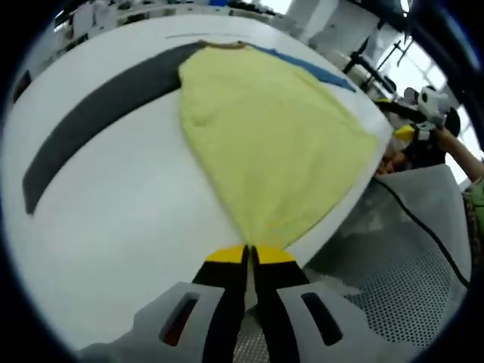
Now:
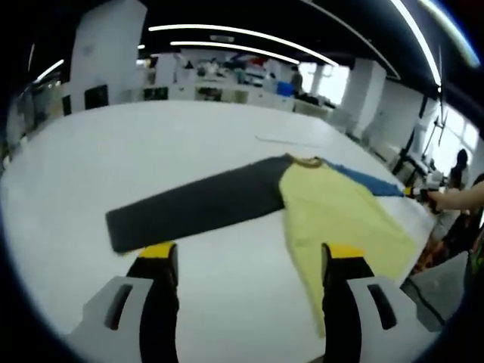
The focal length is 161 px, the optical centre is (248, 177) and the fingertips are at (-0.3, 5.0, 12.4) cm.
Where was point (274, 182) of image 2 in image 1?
[175, 65]
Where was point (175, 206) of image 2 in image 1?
[66, 128]
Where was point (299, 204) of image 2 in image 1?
[202, 81]
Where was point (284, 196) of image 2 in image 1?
[183, 75]
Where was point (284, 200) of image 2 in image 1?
[182, 79]
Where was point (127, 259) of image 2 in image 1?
[36, 216]
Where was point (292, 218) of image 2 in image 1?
[187, 95]
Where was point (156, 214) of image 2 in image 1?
[52, 147]
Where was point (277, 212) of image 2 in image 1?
[172, 93]
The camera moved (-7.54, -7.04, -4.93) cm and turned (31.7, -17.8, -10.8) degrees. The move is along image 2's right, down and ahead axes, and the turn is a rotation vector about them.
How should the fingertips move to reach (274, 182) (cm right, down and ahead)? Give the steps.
In image 1: (175, 65)
Lens distortion: too large to triangulate
Estimated depth ≈ 34.9 cm
Right of the camera ≈ 5.8 cm
Down from the camera ≈ 1.1 cm
Offset = (right, down, depth) - fingertips = (5.8, 1.1, 34.9) - (-0.3, 5.0, 12.4) = (6.1, -3.9, 22.5) cm
Between the fingers? no
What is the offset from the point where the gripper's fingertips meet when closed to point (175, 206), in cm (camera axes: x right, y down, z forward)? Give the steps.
In image 1: (66, 128)
Lens distortion: too large to triangulate
Estimated depth ≈ 24.3 cm
Right of the camera ≈ -12.1 cm
Down from the camera ≈ 4.8 cm
Offset = (right, down, depth) - fingertips = (-12.1, 4.8, 24.3) - (-0.3, 5.0, 12.4) = (-11.8, -0.2, 11.9) cm
Between the fingers? no
